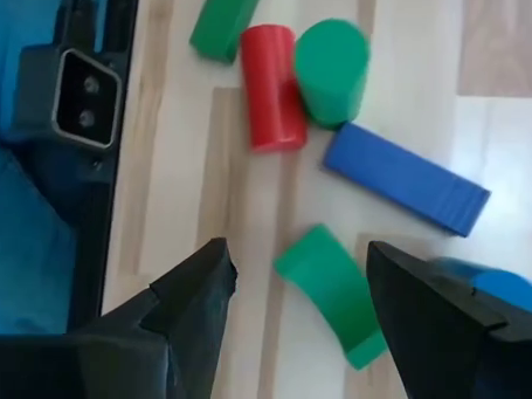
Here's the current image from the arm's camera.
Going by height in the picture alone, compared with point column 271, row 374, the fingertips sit higher.
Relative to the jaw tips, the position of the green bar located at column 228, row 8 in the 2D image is higher.
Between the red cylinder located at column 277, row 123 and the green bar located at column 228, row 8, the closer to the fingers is the red cylinder.
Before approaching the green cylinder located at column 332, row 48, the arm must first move 0.015 meters right and 0.055 meters up.
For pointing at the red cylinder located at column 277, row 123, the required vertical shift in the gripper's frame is up.
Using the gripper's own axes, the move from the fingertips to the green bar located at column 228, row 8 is 0.031 meters left, 0.075 meters up and 0.131 meters forward.
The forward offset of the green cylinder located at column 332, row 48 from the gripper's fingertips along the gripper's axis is 0.060 meters.
